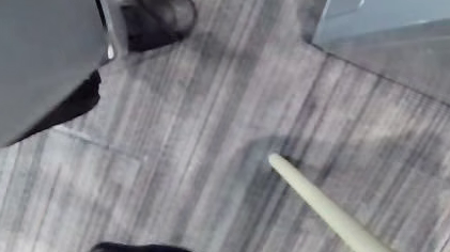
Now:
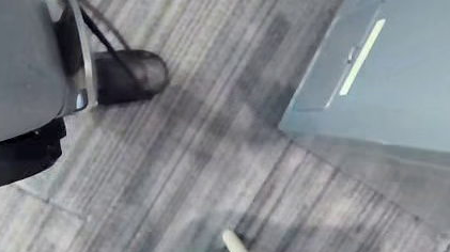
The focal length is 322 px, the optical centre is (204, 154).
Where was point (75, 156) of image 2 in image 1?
[122, 103]
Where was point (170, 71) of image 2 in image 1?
[196, 3]
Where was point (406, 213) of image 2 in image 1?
out of view
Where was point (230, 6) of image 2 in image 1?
out of view
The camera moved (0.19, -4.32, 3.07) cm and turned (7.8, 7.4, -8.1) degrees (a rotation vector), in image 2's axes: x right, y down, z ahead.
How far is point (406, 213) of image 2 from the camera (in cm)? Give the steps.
Match in image 1: out of view, so can't triangulate
Estimated depth ≈ 64.0 cm
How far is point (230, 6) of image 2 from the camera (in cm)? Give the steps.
Match in image 1: out of view, so can't triangulate
Estimated depth ≈ 56.8 cm
